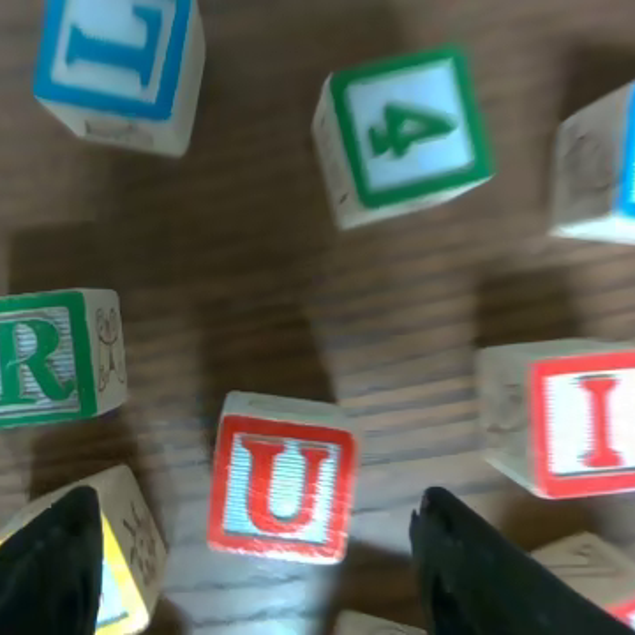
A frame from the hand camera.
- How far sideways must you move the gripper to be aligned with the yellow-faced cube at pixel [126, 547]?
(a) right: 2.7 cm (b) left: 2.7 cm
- b
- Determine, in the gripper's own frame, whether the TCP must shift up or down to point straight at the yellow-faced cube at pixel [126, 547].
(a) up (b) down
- b
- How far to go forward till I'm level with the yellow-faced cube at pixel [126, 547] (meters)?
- 0.021 m.
